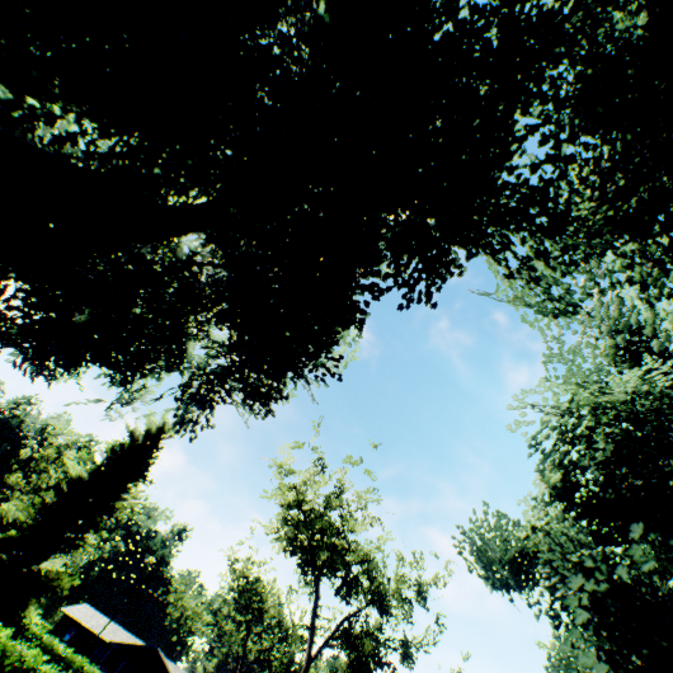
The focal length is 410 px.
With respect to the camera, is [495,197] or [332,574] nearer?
[495,197]

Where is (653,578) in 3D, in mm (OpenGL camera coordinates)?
(9837, -7524, -11568)

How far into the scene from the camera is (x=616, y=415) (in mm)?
14248

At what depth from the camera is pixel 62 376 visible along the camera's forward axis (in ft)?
68.6

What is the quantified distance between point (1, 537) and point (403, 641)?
30.5 m

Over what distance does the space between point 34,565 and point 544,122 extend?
4547 cm

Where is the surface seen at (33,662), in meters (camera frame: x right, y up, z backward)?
(-11.23, -12.20, -15.40)

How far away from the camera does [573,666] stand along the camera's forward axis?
1883 cm

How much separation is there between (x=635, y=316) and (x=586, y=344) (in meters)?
8.48

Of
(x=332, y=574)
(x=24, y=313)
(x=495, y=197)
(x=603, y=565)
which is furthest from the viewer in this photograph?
(x=332, y=574)

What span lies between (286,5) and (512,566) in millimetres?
22562

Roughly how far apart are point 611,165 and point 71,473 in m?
42.4

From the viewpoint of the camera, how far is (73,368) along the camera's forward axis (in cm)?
2100

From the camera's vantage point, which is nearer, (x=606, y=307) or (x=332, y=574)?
(x=606, y=307)

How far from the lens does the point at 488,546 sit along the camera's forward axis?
1882 cm

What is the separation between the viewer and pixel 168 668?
52960 mm

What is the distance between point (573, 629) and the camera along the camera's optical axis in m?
12.0

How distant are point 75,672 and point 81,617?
32954mm

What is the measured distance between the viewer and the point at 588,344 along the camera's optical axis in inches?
808

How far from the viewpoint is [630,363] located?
679 inches

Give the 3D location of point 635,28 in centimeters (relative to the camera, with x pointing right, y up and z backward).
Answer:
(716, 731, -958)

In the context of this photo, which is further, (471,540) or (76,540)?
(76,540)

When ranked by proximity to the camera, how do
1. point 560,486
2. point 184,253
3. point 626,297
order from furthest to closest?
point 184,253
point 560,486
point 626,297
